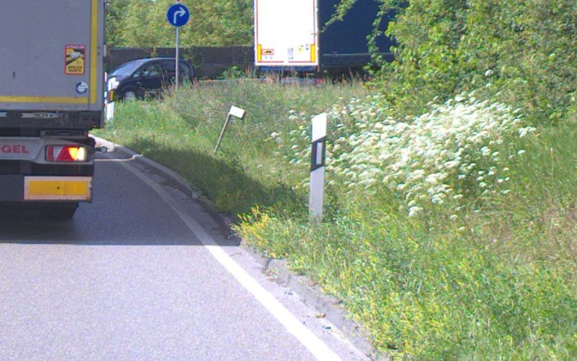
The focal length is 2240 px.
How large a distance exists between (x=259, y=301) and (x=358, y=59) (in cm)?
5408

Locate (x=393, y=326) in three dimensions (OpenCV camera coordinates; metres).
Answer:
(0.54, 0.74, 11.50)

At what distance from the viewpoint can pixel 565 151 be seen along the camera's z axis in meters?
22.1

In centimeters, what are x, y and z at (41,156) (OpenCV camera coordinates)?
(-206, -20, 1865)

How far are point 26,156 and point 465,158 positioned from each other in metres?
5.31

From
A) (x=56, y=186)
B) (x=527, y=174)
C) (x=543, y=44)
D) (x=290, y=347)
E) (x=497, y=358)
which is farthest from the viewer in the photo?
(x=543, y=44)

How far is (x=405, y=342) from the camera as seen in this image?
10561 millimetres

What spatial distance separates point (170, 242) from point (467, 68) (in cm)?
1471

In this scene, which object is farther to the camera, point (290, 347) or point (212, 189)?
point (212, 189)

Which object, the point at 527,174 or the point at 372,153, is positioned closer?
the point at 527,174

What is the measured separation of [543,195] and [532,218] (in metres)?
0.51

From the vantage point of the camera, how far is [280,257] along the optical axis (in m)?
16.8

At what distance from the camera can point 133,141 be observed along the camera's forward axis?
36.3m

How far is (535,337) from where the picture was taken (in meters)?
11.0

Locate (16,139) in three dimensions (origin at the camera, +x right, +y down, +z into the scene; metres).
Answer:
(-2.67, -0.39, 21.92)

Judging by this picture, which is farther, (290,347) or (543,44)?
(543,44)

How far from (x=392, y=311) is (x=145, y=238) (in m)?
8.00

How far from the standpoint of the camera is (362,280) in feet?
45.6

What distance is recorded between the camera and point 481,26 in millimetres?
33643

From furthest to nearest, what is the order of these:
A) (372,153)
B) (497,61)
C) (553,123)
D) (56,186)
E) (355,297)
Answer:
(497,61) → (372,153) → (553,123) → (56,186) → (355,297)

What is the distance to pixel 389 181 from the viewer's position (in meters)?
24.2

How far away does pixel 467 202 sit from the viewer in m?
21.7

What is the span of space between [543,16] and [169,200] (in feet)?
21.0
